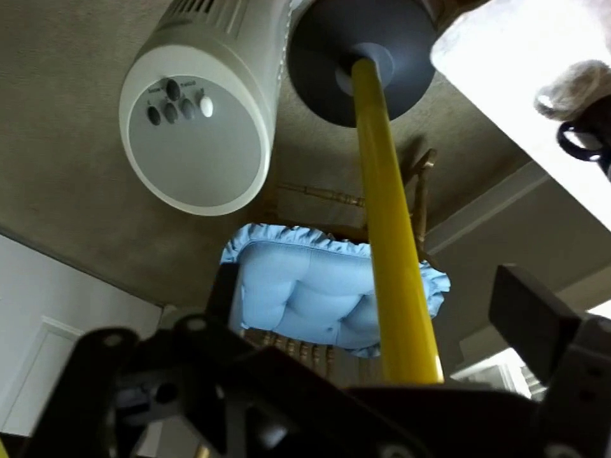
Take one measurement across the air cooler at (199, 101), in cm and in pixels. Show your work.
Real span ≈ 14.4 cm
Edge pixels: (122, 90), (276, 112)
Span in the image = √((276 - 122)² + (112 - 90)²) = 156 px
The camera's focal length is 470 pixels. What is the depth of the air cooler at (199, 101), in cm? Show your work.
Distance from the camera = focal length · real span / span in the image = 470 · 14.4 / 156 = 43.4 cm
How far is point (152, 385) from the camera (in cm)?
11.2
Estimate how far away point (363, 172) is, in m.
0.781
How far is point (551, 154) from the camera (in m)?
0.637
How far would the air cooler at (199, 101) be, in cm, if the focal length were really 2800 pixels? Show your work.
Distance from the camera = focal length · real span / span in the image = 2800 · 14.4 / 156 = 258.5 cm
